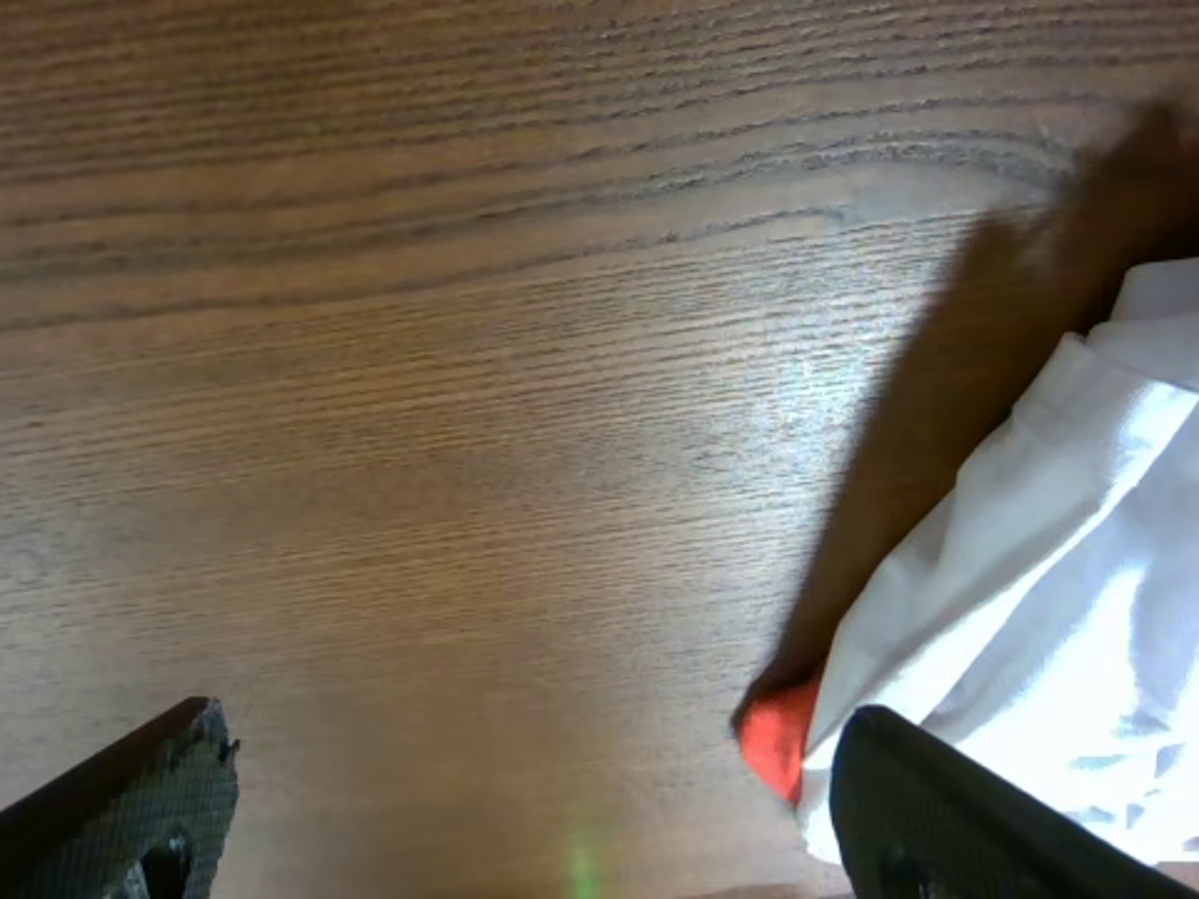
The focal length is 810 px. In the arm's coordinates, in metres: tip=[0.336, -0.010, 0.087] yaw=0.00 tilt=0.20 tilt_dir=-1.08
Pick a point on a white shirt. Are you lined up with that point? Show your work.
White shirt: at (1140, 575)
Spot straight below the gripper: (493, 358)
Offset right in the picture ~ 0.135 m
Offset up in the picture ~ -0.036 m
Picture right, in the arm's axes = (cos(yaw), sin(yaw)) = (cos(0.00), sin(0.00)) = (1.000, 0.000)
Picture up, in the arm's axes = (-sin(yaw), cos(yaw)) = (0.000, 1.000)
Move = offset right * picture right + offset up * picture up = 0.135 * (1.000, 0.000) + (-0.036) * (0.000, 1.000) = (0.135, -0.036) m
Goal = tip + move = (0.336, -0.010) + (0.135, -0.036) = (0.471, -0.046) m
Length of the move = sqrt(0.135**2 + (-0.036)**2) = 0.140 m
Lined up (within 0.02 m)? 0.140 >= 0.02, so no
